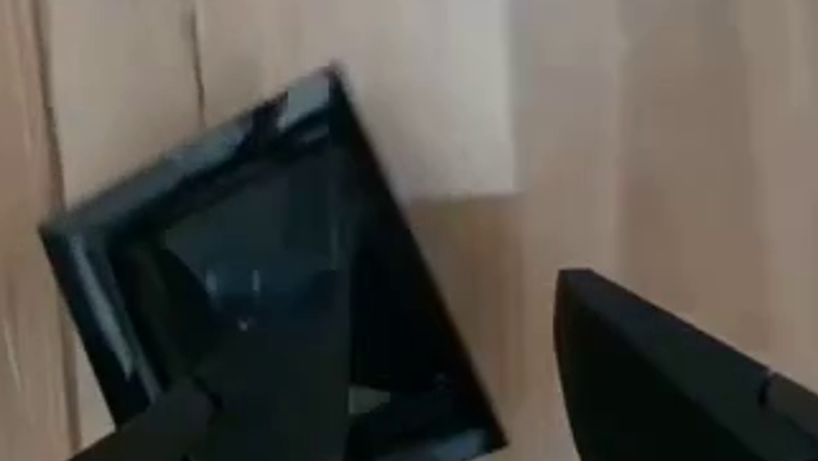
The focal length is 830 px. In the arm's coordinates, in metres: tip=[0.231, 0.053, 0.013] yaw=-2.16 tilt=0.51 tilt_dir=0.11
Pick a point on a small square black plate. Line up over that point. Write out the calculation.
Small square black plate: pixel (258, 212)
Spot straight below the gripper: (506, 276)
Error right in the picture ≈ -0.041 m
Error up in the picture ≈ 0.010 m
Picture right, in the arm's axes = (cos(yaw), sin(yaw)) = (cos(-2.16), sin(-2.16)) = (-0.556, -0.831)
Picture up, in the arm's axes = (-sin(yaw), cos(yaw)) = (0.831, -0.556)
Move = error right × picture right + error up × picture up = -0.041 × (-0.556, -0.831) + 0.010 × (0.831, -0.556) = (0.031, 0.029) m
Goal = tip + move = (0.231, 0.053) + (0.031, 0.029) = (0.262, 0.082) m
Distance to move = √(0.031² + 0.029²) = 0.042 m
Lined up before moving (within 0.02 m)? 0.042 ≥ 0.02, so no
